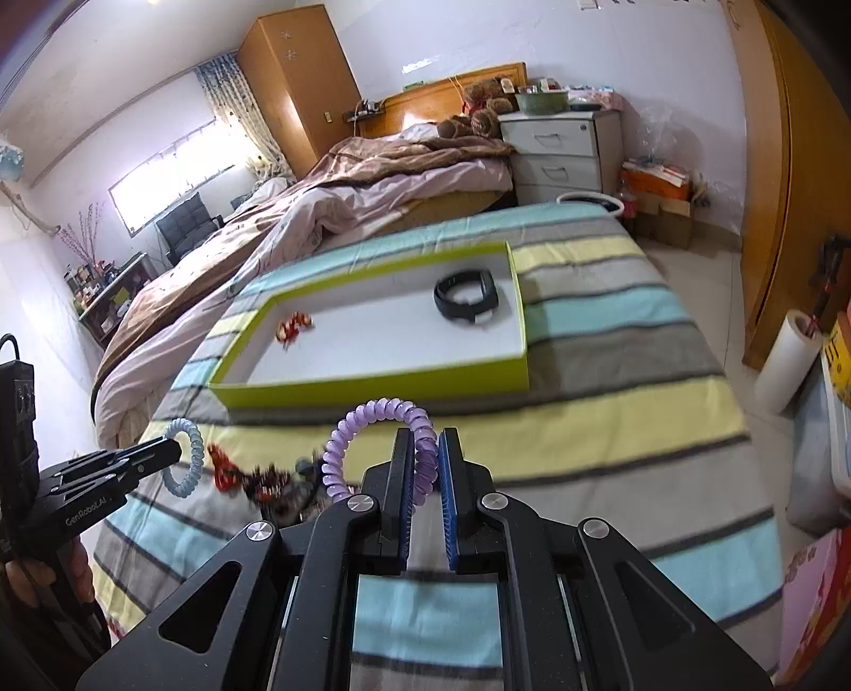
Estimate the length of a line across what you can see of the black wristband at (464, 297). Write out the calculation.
Physical size ~ 5.1 cm
Edges: (436, 306), (495, 288)
Apparent size = sqrt((495 - 436)**2 + (306 - 288)**2) = 62 px
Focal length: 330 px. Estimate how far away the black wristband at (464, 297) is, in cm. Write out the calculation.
Depth = focal length * physical size / apparent size = 330 * 5.1 / 62 = 27.1 cm
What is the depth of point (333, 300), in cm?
35.2
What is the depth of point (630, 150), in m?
1.004
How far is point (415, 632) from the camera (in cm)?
11.4
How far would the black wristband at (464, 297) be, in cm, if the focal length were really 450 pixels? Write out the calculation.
Depth = focal length * physical size / apparent size = 450 * 5.1 / 62 = 37.0 cm
